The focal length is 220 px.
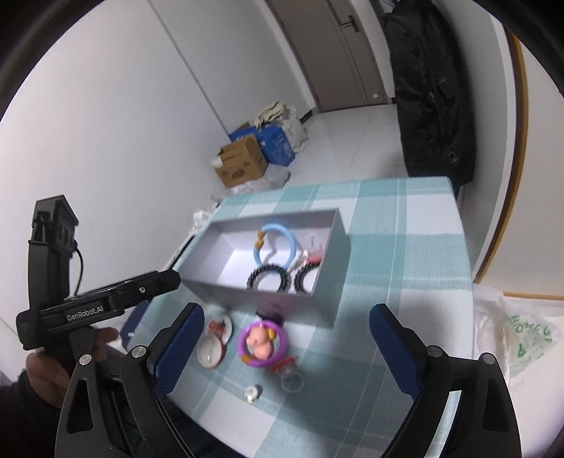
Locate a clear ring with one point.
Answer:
(293, 379)

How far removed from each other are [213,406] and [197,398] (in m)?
0.02

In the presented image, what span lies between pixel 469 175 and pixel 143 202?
1.28 meters

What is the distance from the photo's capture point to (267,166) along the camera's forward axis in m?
1.28

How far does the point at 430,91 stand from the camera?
23.7 centimetres

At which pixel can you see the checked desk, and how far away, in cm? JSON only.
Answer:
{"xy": [405, 247], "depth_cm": 21.2}

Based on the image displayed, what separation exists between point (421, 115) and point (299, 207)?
0.29 metres

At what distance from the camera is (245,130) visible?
49.52 inches

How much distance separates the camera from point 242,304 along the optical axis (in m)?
0.21

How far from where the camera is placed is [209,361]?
0.665 feet

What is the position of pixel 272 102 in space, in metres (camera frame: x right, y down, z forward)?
(-0.143, -1.286, 1.666)

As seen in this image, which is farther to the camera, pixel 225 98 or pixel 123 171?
pixel 225 98

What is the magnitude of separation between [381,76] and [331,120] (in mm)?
781

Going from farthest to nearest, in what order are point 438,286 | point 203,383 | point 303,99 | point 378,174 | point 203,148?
point 303,99 > point 203,148 > point 378,174 > point 203,383 > point 438,286

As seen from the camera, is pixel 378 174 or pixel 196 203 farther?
pixel 196 203

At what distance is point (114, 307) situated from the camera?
107 millimetres

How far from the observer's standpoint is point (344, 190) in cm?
32.9

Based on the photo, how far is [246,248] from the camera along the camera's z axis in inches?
12.24

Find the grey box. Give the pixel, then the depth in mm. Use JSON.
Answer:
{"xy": [317, 303], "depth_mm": 156}

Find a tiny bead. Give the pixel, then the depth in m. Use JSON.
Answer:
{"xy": [252, 392], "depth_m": 0.161}

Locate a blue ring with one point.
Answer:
[275, 245]

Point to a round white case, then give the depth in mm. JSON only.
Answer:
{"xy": [212, 352], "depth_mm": 209}

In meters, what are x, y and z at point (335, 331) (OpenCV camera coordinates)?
(0.043, 0.080, 0.184)
